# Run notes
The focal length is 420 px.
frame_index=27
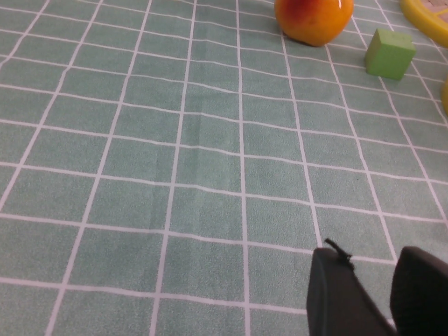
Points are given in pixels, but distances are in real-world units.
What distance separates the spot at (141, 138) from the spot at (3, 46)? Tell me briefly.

My estimate is 15.5 cm.

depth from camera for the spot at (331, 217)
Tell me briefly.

Looks like 28.8 cm.

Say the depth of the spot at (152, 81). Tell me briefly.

It's 35.3 cm away.

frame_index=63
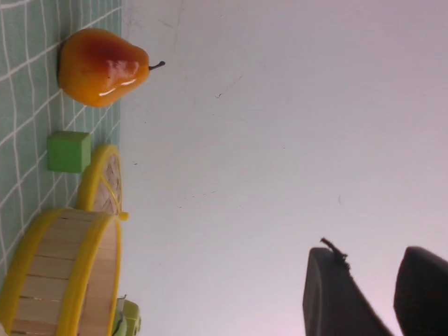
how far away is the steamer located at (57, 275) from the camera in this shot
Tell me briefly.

About 37.6 cm.

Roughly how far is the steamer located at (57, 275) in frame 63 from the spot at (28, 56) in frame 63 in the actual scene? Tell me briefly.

That's roughly 19.4 cm.

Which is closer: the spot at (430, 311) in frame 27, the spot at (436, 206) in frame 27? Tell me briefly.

Pretty sure it's the spot at (430, 311) in frame 27.

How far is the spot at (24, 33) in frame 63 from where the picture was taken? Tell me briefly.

That's 34.7 cm.

